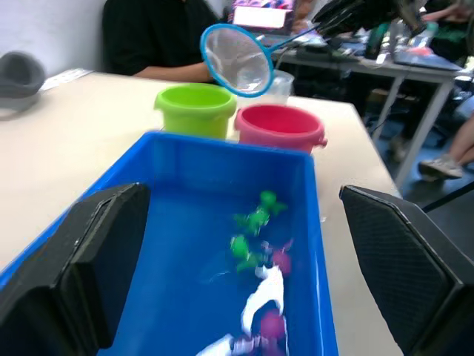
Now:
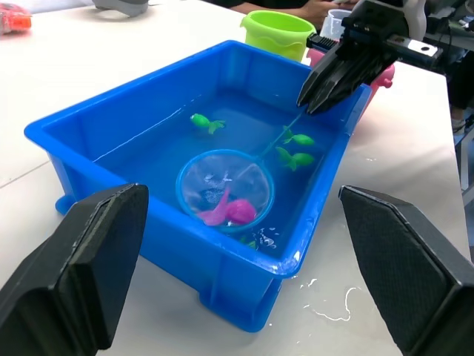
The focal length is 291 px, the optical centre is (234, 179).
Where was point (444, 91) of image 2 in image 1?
[355, 119]
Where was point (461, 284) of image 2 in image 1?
on the gripper
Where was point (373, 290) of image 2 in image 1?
on the gripper
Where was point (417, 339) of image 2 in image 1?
on the gripper
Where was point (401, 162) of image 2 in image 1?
hidden
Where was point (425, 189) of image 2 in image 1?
hidden
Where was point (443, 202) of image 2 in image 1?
hidden
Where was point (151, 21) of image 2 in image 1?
[49, 111]
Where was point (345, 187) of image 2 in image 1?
on the gripper
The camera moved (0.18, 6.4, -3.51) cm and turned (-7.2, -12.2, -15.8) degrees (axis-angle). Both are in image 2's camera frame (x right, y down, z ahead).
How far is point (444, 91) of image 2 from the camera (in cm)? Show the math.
Match in image 1: (355, 119)
Lens distortion: too large to triangulate
Depth ≈ 55.0 cm
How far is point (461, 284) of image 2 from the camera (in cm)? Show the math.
Match in image 1: it moves with the camera, so can't triangulate
Depth ≈ 5.4 cm
